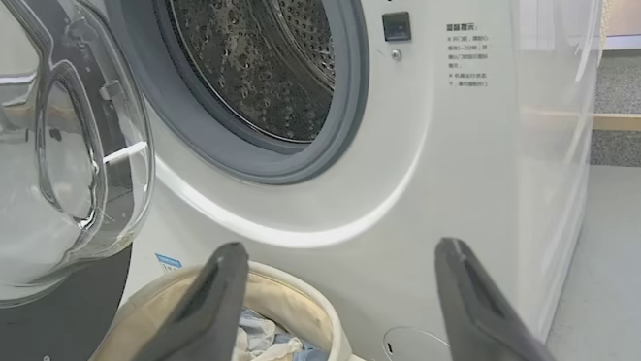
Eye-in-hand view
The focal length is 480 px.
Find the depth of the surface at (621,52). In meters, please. I'd estimate 1.104 meters.
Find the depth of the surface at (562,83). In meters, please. I'd estimate 0.478 meters.
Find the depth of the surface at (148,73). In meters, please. I'd estimate 0.593 meters.
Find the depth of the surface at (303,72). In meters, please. I'd estimate 0.837 meters.
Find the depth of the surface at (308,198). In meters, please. I'd estimate 0.560 meters.
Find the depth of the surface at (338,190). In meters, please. I'd estimate 0.525 meters.
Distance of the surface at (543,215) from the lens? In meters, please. 0.474 meters or so.
